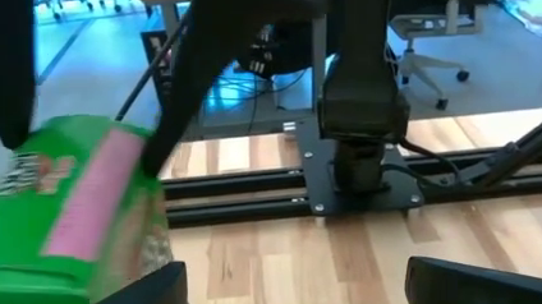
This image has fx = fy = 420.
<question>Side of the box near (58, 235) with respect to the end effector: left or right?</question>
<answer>left</answer>
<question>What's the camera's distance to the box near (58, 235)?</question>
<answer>10.1 centimeters</answer>
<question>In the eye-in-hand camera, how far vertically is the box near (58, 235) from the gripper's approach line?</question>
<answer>1.4 centimeters up</answer>
